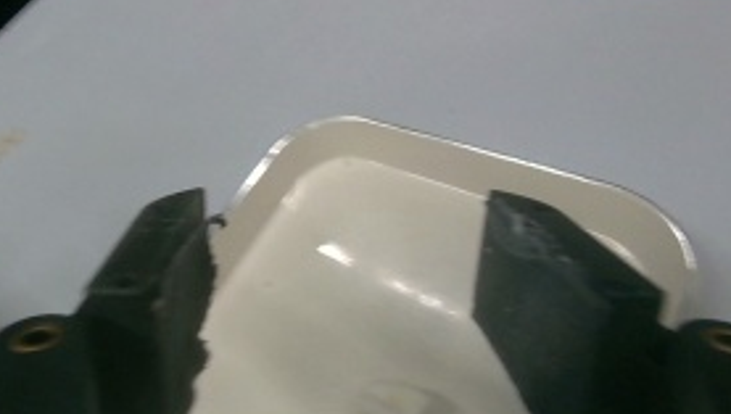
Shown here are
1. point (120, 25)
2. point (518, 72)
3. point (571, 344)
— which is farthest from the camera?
point (120, 25)

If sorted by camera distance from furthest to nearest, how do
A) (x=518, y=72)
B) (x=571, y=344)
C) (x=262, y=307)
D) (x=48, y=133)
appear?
(x=48, y=133) → (x=518, y=72) → (x=262, y=307) → (x=571, y=344)

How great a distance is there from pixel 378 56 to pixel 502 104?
0.224 feet

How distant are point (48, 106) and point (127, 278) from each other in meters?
0.311

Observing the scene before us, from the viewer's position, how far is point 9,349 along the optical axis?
0.198 ft

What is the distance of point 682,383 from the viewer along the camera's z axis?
6.8cm

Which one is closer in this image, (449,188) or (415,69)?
(449,188)

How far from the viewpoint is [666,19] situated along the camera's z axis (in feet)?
0.826

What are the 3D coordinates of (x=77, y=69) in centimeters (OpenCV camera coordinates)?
(-18.2, -8.7, 34.2)

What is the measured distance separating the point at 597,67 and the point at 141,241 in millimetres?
216

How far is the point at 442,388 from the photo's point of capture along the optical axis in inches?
7.21

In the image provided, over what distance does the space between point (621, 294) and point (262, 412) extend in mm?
146

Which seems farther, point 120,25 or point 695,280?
point 120,25

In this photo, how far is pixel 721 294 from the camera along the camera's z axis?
0.185 meters

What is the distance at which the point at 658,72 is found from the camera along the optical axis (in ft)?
0.777

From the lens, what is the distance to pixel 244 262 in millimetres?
226

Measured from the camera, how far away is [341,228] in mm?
226

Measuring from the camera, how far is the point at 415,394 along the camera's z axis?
18.4 cm

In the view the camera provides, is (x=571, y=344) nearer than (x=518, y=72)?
Yes

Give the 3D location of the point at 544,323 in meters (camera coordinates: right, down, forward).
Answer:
(0.025, 0.016, 0.085)

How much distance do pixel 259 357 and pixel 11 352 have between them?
0.482 feet

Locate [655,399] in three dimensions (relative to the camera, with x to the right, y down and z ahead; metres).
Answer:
(0.035, 0.023, 0.074)

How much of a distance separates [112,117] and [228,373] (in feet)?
0.579
